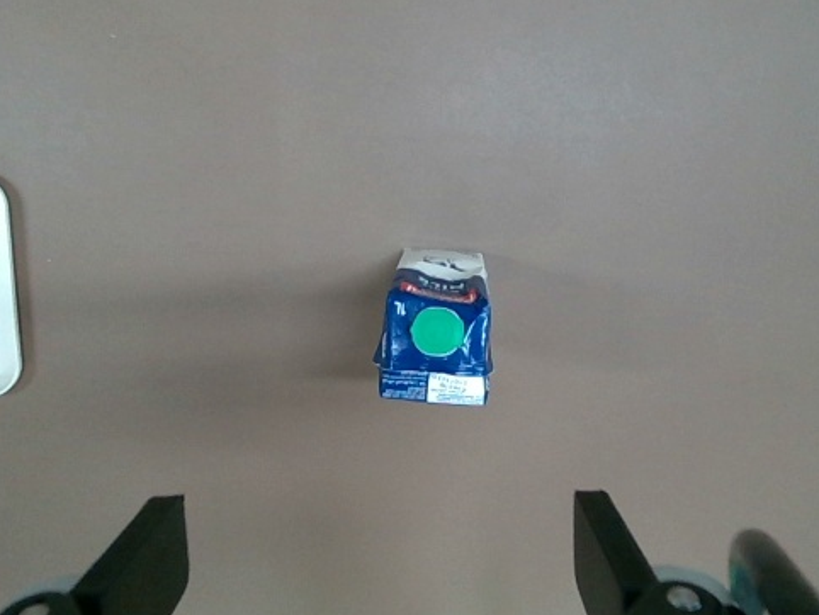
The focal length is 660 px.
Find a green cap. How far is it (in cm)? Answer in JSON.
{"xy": [437, 330], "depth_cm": 43.8}
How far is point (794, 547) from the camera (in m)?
0.661
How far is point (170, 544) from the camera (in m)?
0.141
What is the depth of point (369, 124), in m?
0.613
